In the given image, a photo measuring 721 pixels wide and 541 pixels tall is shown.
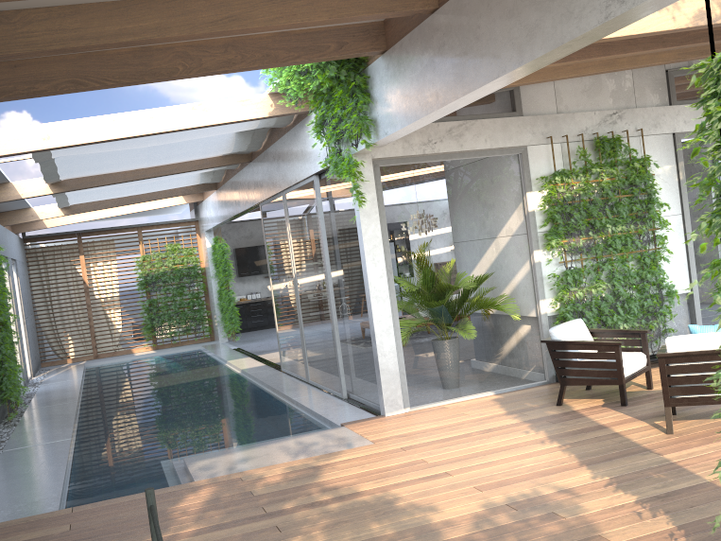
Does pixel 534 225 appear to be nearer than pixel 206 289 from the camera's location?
Yes

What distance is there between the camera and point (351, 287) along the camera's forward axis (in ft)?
31.3

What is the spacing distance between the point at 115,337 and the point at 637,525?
59.0 feet

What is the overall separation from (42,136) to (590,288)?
240 inches

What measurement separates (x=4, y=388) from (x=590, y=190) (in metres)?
8.01

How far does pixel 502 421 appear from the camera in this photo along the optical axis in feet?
25.1

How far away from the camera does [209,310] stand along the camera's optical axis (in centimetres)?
2156

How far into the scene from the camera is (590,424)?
708 cm

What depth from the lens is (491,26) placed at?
537cm

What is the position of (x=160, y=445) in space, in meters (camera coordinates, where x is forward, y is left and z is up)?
(9.19, 2.16, -1.90)

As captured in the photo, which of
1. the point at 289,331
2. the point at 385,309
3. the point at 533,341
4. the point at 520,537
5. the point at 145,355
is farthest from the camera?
the point at 145,355

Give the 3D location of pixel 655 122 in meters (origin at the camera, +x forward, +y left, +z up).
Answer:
(9.68, -3.46, 1.74)

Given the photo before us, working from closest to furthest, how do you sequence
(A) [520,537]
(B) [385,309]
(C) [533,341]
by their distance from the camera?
1. (A) [520,537]
2. (B) [385,309]
3. (C) [533,341]

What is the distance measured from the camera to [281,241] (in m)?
12.4

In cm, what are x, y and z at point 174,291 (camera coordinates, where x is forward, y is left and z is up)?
(2109, 460, -53)

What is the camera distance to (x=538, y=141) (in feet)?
30.2

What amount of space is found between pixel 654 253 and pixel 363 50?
4.38 m

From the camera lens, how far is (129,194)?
54.2ft

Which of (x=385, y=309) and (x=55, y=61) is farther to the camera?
(x=385, y=309)

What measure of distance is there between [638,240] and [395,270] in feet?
9.56

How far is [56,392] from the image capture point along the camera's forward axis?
14816 mm

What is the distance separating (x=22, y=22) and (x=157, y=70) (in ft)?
4.83
